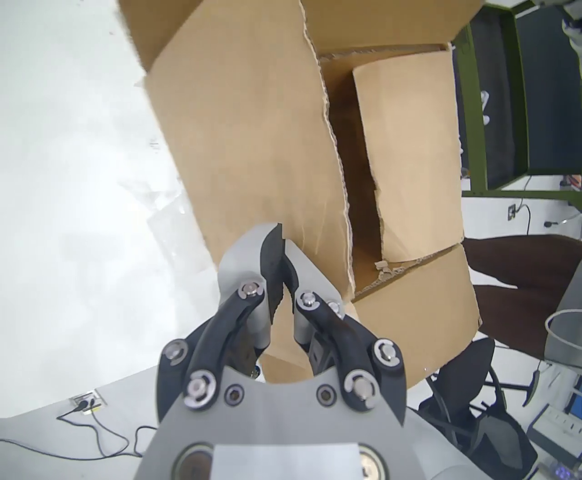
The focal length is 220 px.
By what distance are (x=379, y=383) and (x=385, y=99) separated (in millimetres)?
264

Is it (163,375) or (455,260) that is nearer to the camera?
(163,375)

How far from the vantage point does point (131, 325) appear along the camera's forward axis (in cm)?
31.5

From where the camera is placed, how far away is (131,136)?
27.2cm

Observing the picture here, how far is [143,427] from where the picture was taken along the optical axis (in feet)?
3.100

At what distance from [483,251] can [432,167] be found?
0.876 metres

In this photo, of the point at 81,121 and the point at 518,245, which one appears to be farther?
the point at 518,245

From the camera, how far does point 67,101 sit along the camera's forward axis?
0.240 meters

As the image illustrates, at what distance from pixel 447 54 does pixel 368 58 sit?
10.3 centimetres

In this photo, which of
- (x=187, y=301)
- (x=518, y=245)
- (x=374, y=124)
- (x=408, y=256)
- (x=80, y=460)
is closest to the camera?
(x=374, y=124)

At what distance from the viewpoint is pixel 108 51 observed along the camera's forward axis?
0.243 meters

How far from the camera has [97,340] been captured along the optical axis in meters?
0.302

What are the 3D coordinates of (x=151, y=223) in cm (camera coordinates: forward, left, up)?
(30.0, 18.5, 2.7)

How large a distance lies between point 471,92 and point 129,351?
1.158m

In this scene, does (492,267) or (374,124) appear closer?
(374,124)

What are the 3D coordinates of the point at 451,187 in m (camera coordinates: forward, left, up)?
(0.262, -0.209, 0.068)

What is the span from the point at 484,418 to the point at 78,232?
1.450 metres

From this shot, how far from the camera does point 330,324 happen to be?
79 mm

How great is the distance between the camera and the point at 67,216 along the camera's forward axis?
263mm

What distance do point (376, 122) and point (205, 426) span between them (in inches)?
10.94

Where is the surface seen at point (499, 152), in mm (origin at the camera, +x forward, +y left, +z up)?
(816, -877, 365)

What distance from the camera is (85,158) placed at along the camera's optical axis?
259 mm

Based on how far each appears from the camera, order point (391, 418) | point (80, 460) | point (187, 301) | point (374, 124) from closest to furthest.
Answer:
1. point (391, 418)
2. point (374, 124)
3. point (187, 301)
4. point (80, 460)
